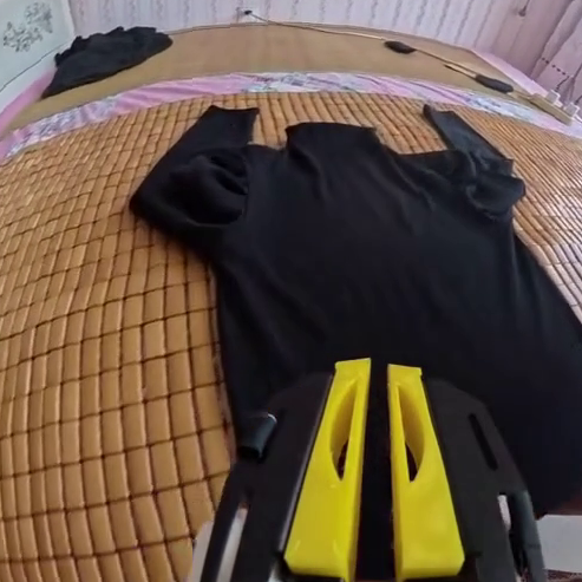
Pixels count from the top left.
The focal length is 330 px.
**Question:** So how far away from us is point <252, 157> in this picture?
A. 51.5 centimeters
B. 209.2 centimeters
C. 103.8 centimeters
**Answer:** A

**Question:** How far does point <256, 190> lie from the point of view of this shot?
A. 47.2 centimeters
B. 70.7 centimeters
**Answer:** A

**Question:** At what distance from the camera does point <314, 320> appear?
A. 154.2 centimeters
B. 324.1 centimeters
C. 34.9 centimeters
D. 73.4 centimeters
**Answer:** C

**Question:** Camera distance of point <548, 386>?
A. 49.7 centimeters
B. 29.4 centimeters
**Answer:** B

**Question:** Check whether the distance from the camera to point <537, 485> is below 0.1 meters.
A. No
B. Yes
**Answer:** A

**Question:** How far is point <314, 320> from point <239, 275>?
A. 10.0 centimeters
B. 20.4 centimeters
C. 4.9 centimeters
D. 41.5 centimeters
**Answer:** A

